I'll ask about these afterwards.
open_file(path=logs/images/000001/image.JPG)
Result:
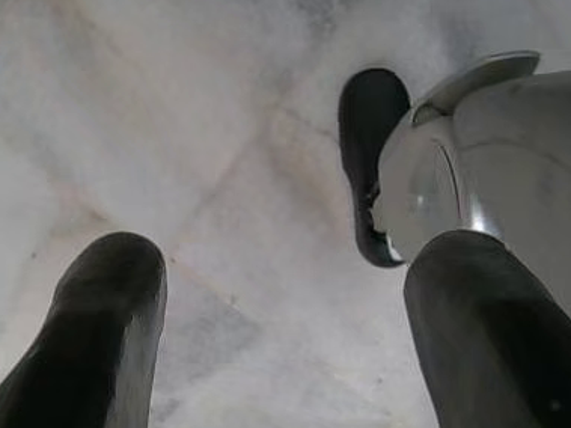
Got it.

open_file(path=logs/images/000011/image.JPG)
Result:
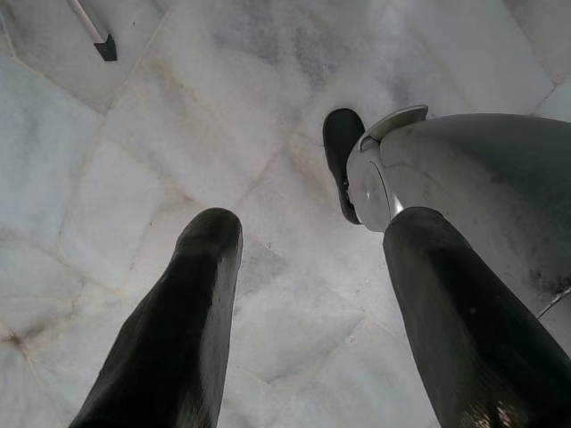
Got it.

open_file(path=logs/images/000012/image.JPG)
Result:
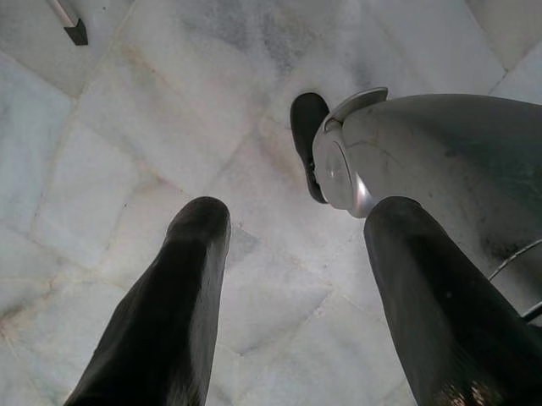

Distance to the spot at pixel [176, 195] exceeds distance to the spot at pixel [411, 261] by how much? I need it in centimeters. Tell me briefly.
53.7 cm, approximately.

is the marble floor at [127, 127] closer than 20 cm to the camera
No.

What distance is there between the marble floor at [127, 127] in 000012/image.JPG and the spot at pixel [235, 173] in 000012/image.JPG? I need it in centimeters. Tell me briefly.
It comes to 19.9 cm.

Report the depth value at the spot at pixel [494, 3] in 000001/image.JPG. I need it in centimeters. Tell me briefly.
Close to 56.3 cm.

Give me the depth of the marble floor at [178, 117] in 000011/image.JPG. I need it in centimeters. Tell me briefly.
Maybe 57.9 cm.

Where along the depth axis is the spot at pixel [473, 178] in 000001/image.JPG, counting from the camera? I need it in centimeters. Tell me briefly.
Around 23.3 cm.

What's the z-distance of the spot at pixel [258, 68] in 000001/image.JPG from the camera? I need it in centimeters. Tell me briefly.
57.7 cm or so.

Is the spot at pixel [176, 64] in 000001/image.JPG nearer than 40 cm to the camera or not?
No.

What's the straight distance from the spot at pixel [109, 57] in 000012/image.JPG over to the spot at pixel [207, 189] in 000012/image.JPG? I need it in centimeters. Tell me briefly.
26.6 cm or so.

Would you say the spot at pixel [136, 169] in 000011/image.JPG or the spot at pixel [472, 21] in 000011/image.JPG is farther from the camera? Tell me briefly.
The spot at pixel [136, 169] in 000011/image.JPG, I'd say.

